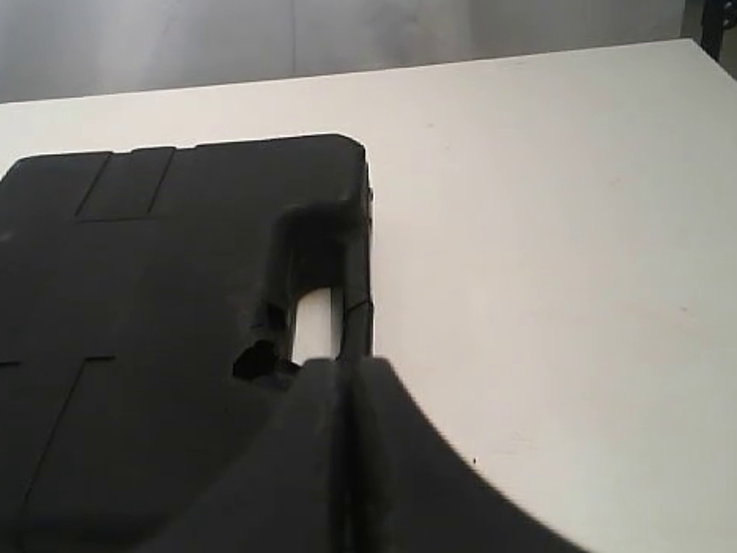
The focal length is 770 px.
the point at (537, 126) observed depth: 57 cm
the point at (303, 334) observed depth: 41 cm
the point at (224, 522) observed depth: 7 cm
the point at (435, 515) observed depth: 7 cm
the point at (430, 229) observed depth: 47 cm
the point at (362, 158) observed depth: 44 cm
